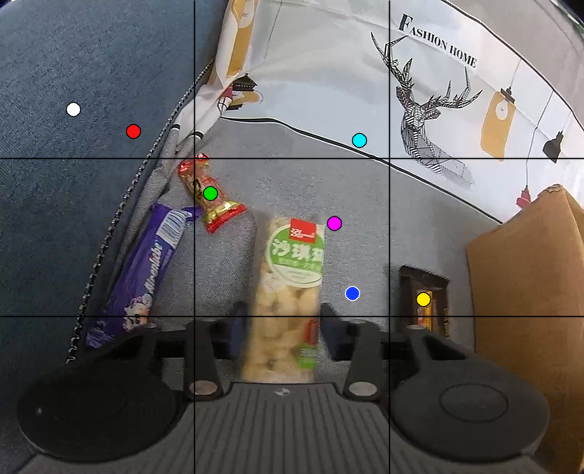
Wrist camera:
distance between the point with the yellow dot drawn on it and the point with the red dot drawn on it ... 9 in
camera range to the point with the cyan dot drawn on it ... 11 in
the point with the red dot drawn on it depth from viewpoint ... 5 in
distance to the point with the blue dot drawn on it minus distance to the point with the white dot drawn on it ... 5 in
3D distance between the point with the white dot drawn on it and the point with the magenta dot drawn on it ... 7 in
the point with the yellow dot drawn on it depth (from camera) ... 7 in
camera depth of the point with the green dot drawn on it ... 8 in
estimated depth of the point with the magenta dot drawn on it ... 8 in
